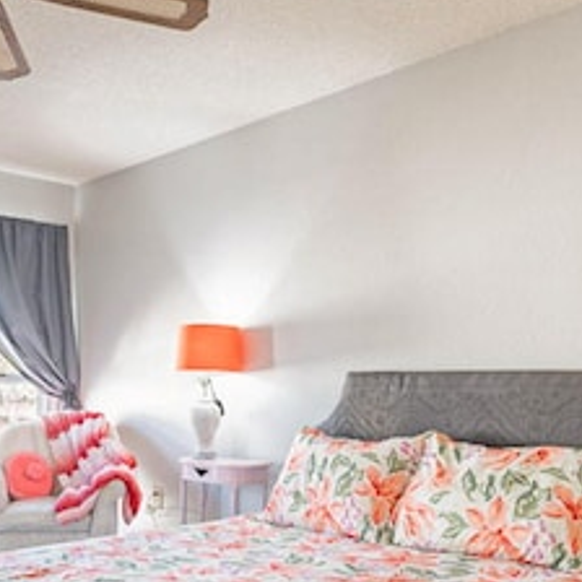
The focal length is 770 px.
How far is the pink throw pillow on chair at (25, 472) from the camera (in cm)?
432.0
